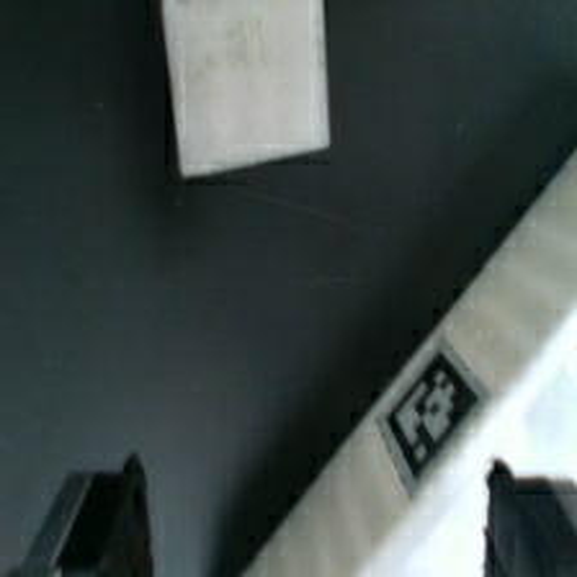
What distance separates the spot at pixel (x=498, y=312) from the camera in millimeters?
113 millimeters
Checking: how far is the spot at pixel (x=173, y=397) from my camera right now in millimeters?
119 millimeters
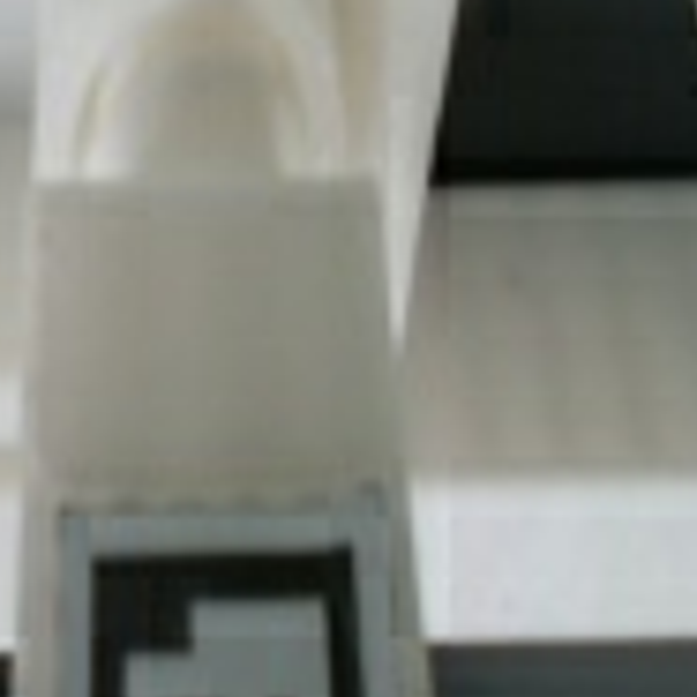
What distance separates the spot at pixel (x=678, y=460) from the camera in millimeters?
162 millimeters
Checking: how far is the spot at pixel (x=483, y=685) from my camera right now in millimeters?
233 millimeters
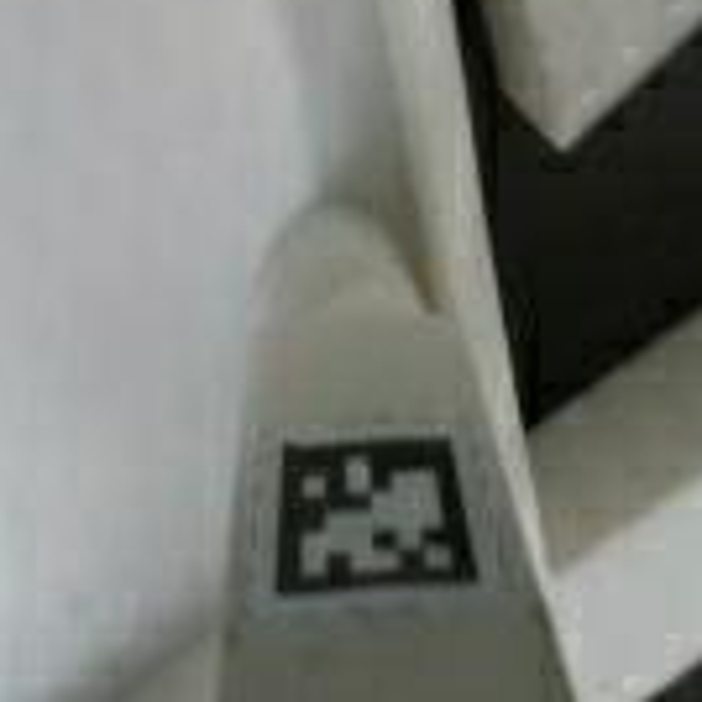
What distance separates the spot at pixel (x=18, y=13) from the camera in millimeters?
135 millimeters
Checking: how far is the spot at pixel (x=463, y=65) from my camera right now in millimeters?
149 millimeters
